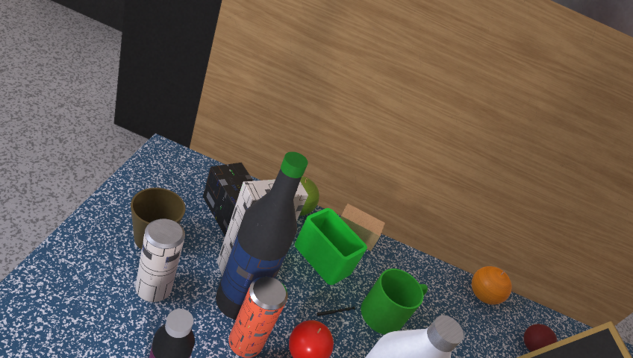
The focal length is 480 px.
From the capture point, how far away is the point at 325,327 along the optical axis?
2.364 feet

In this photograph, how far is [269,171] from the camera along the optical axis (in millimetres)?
1326

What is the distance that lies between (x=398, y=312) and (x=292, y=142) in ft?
1.97

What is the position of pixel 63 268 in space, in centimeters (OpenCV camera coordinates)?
(-37.4, 13.2, 71.2)

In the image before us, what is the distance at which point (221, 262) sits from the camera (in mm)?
795

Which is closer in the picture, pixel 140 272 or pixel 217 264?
pixel 140 272

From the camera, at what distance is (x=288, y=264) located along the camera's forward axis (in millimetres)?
861

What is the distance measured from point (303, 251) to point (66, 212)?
1.43m

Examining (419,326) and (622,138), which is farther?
(622,138)

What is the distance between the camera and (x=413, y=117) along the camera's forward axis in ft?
3.71

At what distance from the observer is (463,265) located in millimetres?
1346

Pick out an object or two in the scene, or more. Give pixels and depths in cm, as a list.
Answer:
- box (363, 225): 93.3 cm
- mug (384, 308): 78.4 cm
- cup (154, 209): 80.1 cm
- can (257, 316): 63.4 cm

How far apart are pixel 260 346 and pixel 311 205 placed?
1.017 feet

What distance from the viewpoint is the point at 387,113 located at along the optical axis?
1140mm

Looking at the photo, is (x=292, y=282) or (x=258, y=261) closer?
(x=258, y=261)

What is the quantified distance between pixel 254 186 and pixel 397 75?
0.53 meters

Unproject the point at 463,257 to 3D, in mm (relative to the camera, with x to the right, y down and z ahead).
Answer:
(405, 217, 1332)

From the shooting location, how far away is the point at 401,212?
129.4 cm
